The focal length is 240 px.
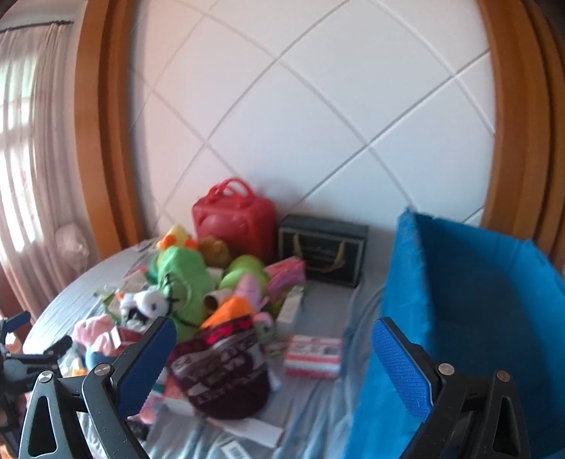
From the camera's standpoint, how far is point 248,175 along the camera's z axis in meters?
0.862

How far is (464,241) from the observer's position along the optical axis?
52.5 centimetres

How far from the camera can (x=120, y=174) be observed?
91.7 centimetres

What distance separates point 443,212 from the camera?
748 millimetres

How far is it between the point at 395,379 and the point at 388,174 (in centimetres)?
79.5

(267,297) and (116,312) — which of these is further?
(267,297)

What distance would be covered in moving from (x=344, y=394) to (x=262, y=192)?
2.334 ft

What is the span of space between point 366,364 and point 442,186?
667 mm

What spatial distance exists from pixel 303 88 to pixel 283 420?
92.9 cm

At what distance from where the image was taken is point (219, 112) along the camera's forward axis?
2.595 feet

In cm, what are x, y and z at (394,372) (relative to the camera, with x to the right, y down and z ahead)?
(4.9, 6.0, 8.0)

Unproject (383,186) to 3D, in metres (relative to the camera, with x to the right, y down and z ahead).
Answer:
(0.356, -0.157, 0.775)

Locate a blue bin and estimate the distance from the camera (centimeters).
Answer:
(471,313), 54.0 centimeters

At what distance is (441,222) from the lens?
537 mm

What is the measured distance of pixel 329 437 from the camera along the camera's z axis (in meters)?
0.308

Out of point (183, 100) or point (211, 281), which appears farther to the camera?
point (183, 100)

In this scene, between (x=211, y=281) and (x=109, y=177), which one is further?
(x=109, y=177)

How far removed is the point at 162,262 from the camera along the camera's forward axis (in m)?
0.503
